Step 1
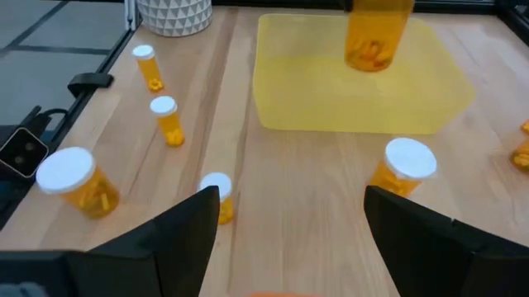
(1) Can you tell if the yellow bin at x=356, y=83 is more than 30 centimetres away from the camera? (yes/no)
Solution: yes
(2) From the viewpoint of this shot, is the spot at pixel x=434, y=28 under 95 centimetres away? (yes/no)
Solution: yes
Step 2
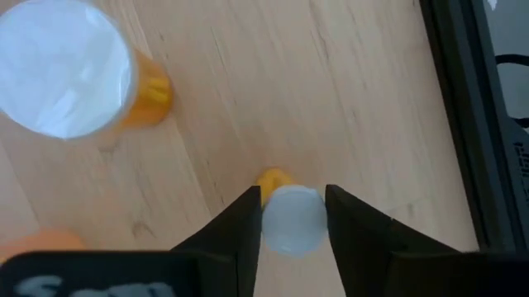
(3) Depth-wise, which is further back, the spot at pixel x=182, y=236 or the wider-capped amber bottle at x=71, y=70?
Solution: the spot at pixel x=182, y=236
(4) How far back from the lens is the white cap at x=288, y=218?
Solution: approx. 9.8 centimetres
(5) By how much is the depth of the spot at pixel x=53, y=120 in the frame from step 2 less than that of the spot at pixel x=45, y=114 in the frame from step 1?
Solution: 23.9 centimetres
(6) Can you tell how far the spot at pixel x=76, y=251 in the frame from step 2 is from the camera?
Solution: approx. 3.5 centimetres
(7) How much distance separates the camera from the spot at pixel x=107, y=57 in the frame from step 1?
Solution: approx. 44.3 centimetres
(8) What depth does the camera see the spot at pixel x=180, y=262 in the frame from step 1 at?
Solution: approx. 7.0 centimetres
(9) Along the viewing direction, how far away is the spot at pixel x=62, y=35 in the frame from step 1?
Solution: approx. 205.3 centimetres
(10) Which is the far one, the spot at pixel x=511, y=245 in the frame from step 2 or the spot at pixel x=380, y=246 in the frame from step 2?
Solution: the spot at pixel x=511, y=245 in the frame from step 2
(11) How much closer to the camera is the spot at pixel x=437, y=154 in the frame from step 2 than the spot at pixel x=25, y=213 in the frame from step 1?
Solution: 10.7 centimetres
